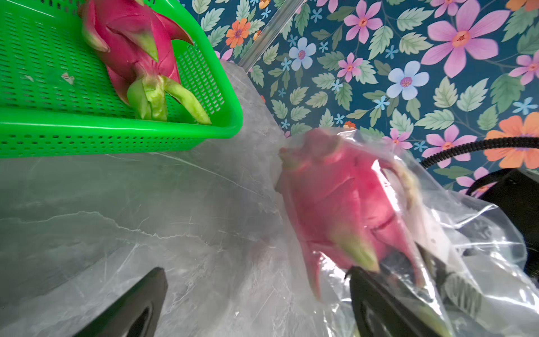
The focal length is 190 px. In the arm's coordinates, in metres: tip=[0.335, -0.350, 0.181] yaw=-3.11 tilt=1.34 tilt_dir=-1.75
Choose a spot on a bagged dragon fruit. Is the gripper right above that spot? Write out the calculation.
Bagged dragon fruit: at (373, 216)
Spot straight below the gripper: (146, 322)
Error right in the image ≈ 0.076 m
Error up in the image ≈ 0.045 m
Image right, in the arm's axes = (cos(yaw), sin(yaw)) = (cos(-3.11), sin(-3.11)) = (-1.000, -0.032)
Image up, in the arm's axes = (-sin(yaw), cos(yaw)) = (0.032, -1.000)
Move = error right * image right + error up * image up = 0.076 * (-1.000, -0.032) + 0.045 * (0.032, -1.000) = (-0.075, -0.047) m
Target = tip + move = (0.335, -0.350) + (-0.075, -0.047) = (0.260, -0.397) m
Distance to move = sqrt((-0.075)^2 + (-0.047)^2) = 0.089 m
Lined up (within 0.02 m)? 0.089 >= 0.02, so no
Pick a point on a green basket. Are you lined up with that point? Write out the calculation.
Green basket: at (60, 77)
Spot straight below the gripper: (146, 322)
Error right in the image ≈ -0.192 m
Error up in the image ≈ 0.202 m
Image right, in the arm's axes = (cos(yaw), sin(yaw)) = (cos(-3.11), sin(-3.11)) = (-1.000, -0.032)
Image up, in the arm's axes = (-sin(yaw), cos(yaw)) = (0.032, -1.000)
Move = error right * image right + error up * image up = -0.192 * (-1.000, -0.032) + 0.202 * (0.032, -1.000) = (0.198, -0.196) m
Target = tip + move = (0.335, -0.350) + (0.198, -0.196) = (0.533, -0.546) m
Distance to move = sqrt(0.198^2 + (-0.196)^2) = 0.279 m
Lined up (within 0.02 m)? 0.279 >= 0.02, so no
